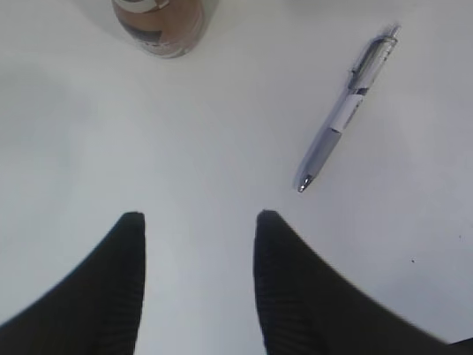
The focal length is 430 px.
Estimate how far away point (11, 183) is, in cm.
37.3
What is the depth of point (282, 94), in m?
0.352
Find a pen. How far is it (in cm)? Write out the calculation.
Pixel: (381, 46)
Edge pixels: (300, 182), (392, 28)
Size in pixels = √((392 - 300)² + (182 - 28)²) = 179 px
Actual size ≈ 14.1 cm
Distance = focal length · actual size / size in pixels = 430 · 14.1 / 179 = 33.9 cm
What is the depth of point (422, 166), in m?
0.342
